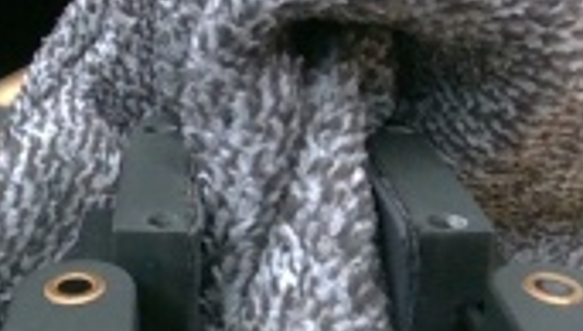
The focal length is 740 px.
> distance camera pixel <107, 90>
9.0 centimeters
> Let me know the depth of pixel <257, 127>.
8.0 centimeters
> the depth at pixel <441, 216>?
7.5 centimeters
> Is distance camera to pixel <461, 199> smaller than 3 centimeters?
No
